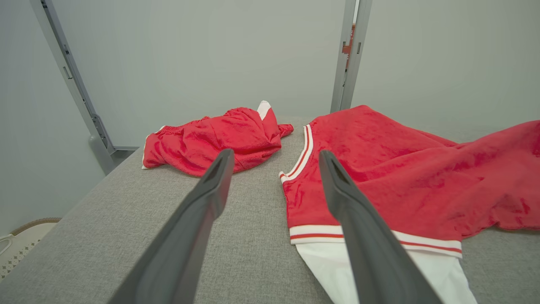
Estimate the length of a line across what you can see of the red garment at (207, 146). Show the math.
True size ≈ 25.2 cm
Edges: (142, 164), (291, 125)
Size in pixels = √((291 − 142)² + (164 − 125)²) = 154 px
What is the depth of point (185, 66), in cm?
72.5
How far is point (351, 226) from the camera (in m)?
0.071
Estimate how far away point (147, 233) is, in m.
0.220
